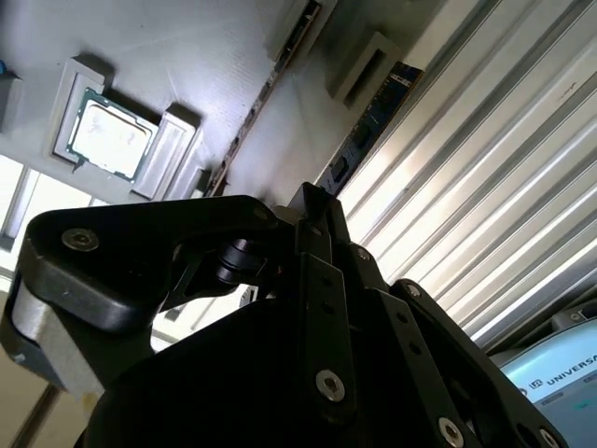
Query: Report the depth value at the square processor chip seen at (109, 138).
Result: 18.7 cm
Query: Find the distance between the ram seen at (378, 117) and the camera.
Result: 14.2 cm
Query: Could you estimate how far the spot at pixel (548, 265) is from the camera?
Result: 26.7 cm
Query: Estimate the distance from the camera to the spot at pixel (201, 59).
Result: 18.1 cm
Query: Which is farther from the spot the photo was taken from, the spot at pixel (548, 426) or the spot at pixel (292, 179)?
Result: the spot at pixel (292, 179)
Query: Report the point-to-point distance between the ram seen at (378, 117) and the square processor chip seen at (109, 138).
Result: 13.5 cm
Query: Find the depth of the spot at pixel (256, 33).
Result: 17.7 cm
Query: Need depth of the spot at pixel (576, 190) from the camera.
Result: 23.7 cm
